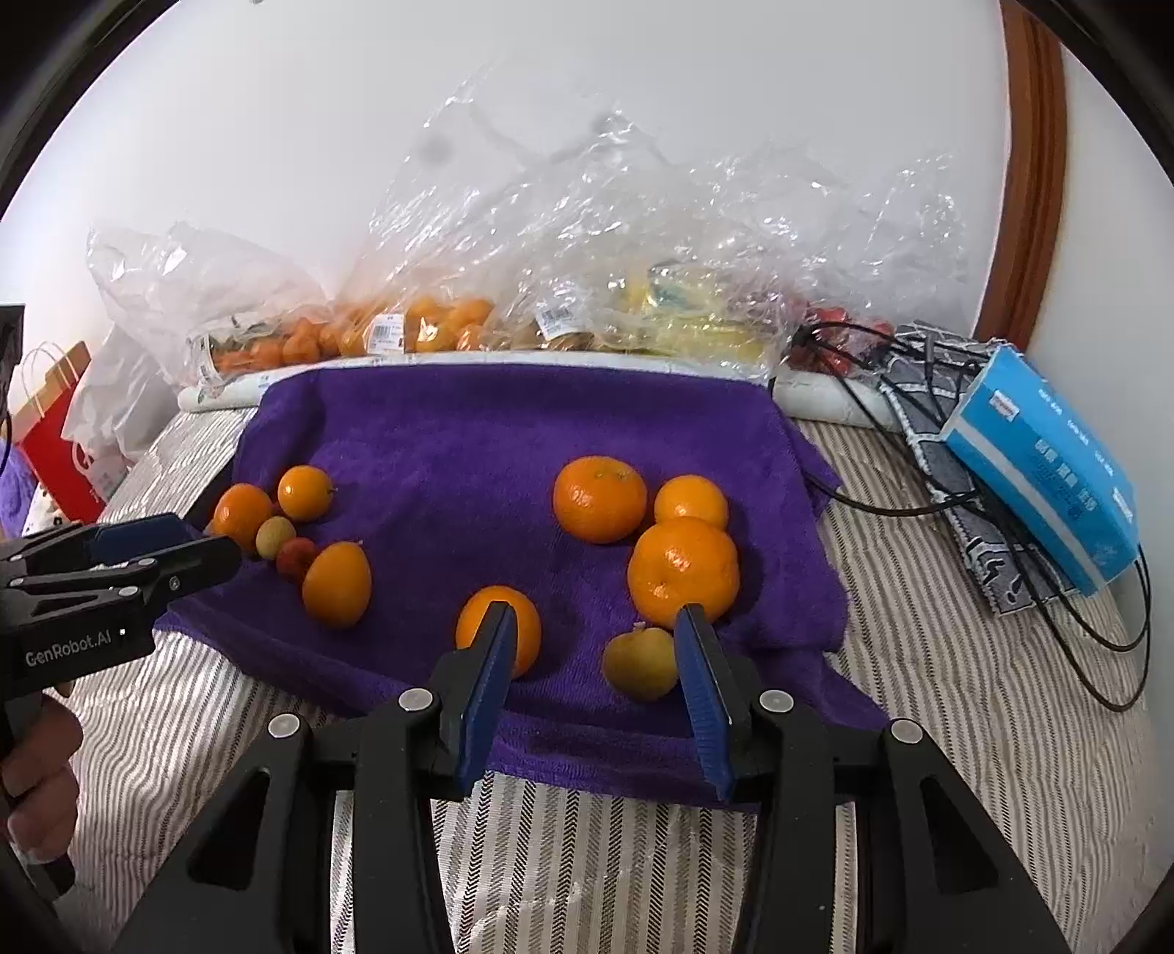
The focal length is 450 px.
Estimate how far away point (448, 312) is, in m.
0.342
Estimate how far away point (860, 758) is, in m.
0.063
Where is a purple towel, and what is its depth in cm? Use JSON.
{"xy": [442, 461], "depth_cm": 25.7}
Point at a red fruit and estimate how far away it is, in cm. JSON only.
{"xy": [299, 551], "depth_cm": 18.8}
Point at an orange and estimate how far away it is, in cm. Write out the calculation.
Position in the image: (682, 561)
Edge pixels: (628, 583), (737, 560)
Apparent size = √((737 - 628)² + (583 - 560)²) = 111 px
Physical size ≈ 4.1 cm
Depth = focal length × physical size / apparent size = 450 × 4.1 / 111 = 16.6 cm
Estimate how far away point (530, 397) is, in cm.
27.3
